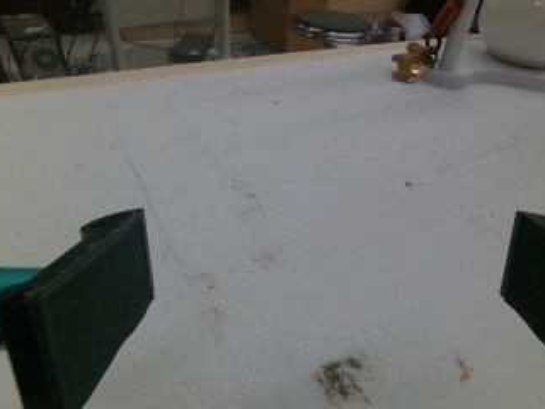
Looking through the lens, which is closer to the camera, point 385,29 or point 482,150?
point 482,150

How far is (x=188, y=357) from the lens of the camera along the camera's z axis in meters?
0.161

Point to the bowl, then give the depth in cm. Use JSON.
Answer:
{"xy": [539, 33], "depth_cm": 40.8}

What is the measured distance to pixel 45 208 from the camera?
227 millimetres

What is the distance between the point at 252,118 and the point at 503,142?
229 mm

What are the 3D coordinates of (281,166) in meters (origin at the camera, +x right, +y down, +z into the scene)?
(0.007, -0.028, 0.275)

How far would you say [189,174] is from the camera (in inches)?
10.30

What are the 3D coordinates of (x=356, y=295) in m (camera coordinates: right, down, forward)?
(0.044, 0.047, 0.189)

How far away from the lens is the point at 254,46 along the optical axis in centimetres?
235.4

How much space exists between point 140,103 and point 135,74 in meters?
0.078

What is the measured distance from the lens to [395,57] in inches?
16.78

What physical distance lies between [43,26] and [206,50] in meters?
0.875

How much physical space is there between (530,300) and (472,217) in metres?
0.174

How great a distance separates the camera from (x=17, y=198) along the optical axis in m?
0.233

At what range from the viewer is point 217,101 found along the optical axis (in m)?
0.352

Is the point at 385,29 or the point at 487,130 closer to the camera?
the point at 487,130

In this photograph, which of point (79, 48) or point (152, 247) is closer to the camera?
point (152, 247)

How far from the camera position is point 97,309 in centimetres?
6.8
